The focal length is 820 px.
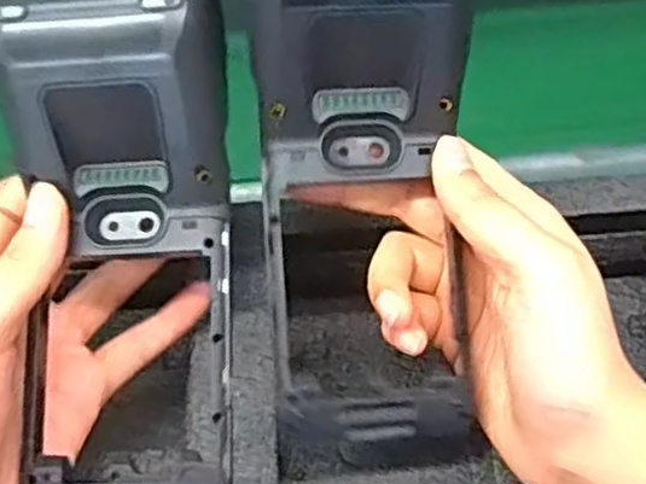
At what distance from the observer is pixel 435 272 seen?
313 mm

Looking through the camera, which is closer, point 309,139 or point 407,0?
point 407,0

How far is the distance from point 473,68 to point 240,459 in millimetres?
317

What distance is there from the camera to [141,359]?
327mm

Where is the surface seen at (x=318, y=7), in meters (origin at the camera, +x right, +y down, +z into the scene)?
(-0.002, -0.074, 0.260)

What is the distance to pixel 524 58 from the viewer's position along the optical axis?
1.745ft

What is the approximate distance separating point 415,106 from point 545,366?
9.9 centimetres

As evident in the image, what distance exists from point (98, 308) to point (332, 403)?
0.354 ft

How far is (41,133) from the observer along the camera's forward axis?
0.912ft

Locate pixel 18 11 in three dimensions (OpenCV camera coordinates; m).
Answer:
(-0.096, -0.073, 0.261)

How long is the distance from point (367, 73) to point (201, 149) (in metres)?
0.065

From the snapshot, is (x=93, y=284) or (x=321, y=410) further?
(x=93, y=284)

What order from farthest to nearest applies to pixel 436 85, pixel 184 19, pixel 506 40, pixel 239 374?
pixel 506 40, pixel 239 374, pixel 436 85, pixel 184 19

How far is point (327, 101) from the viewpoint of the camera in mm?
290

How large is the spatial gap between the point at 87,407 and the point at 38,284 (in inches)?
2.45

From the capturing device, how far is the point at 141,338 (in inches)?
13.00

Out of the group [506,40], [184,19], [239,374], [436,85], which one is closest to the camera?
[184,19]

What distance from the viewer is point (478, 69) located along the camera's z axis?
1.739 ft

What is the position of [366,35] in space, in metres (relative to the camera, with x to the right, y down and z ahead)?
(0.015, -0.072, 0.285)

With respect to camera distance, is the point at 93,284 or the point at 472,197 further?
the point at 93,284

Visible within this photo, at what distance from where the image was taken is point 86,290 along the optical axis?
32.9 centimetres

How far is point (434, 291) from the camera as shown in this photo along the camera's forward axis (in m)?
0.316

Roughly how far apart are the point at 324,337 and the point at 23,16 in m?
0.213
